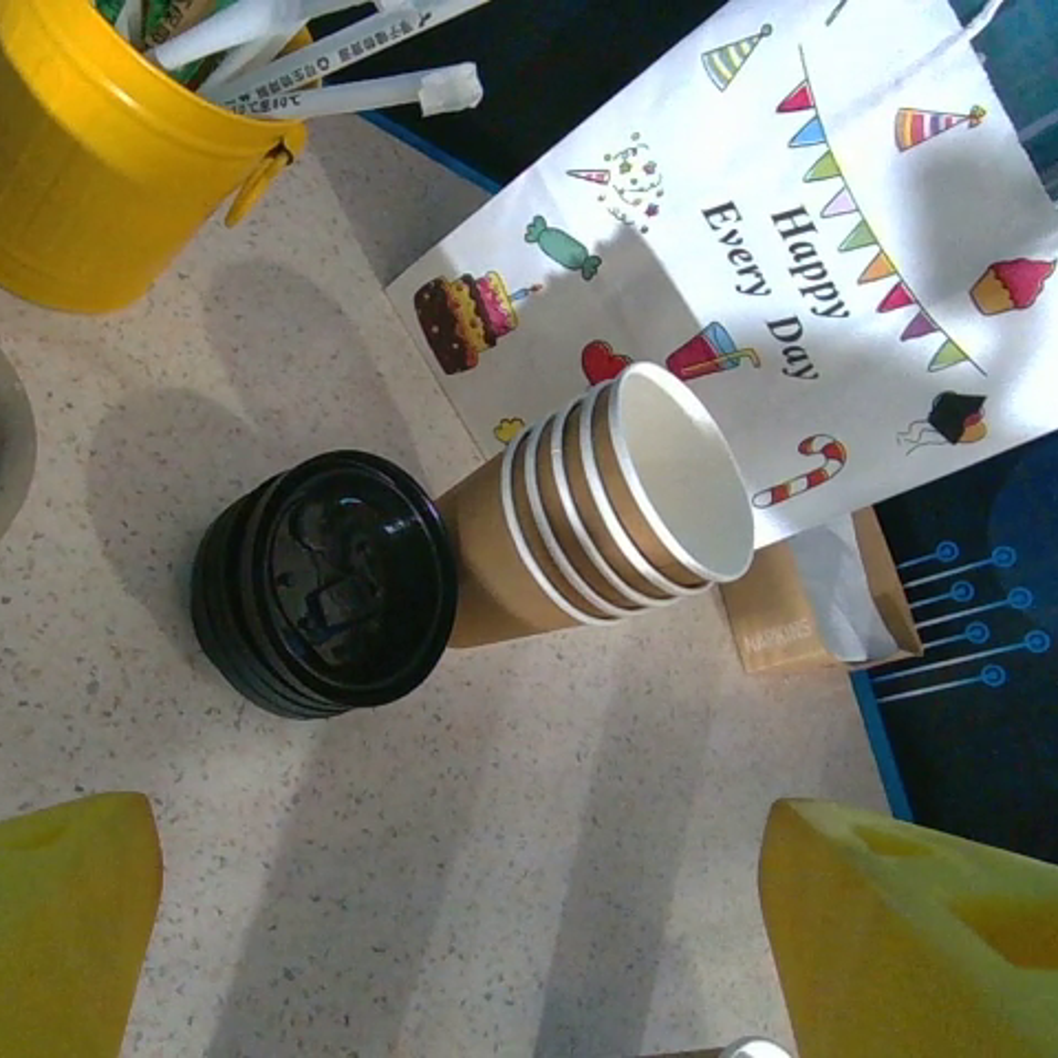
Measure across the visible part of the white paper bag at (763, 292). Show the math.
Real size ≈ 26.4 cm
Endpoints: (484, 445), (1022, 152)
Size in the image = √((1022 − 484)² + (445 − 152)²) = 613 px
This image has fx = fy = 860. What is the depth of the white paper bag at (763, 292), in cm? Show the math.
Distance = focal length × real size ÷ size in the image = 860 × 26.4 ÷ 613 = 37.0 cm
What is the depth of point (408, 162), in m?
0.54
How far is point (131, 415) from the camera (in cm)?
32.8
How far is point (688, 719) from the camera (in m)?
0.52
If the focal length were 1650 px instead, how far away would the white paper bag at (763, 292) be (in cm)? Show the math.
Distance = focal length × real size ÷ size in the image = 1650 × 26.4 ÷ 613 = 71.1 cm
